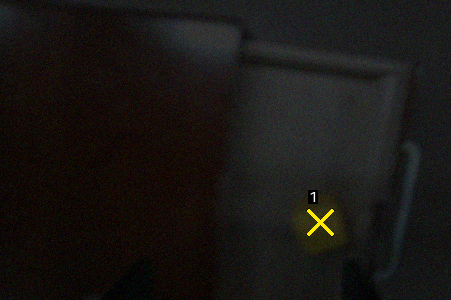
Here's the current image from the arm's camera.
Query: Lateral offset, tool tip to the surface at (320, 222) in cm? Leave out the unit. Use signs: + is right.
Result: 6.9
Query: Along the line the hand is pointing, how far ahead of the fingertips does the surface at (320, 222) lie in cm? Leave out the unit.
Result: 18.7
